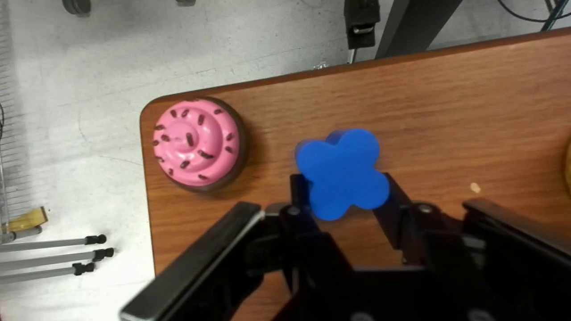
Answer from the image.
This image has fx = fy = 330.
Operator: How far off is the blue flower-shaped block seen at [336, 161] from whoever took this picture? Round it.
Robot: About 6 inches.
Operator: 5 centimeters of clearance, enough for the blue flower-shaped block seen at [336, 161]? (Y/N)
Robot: Y.
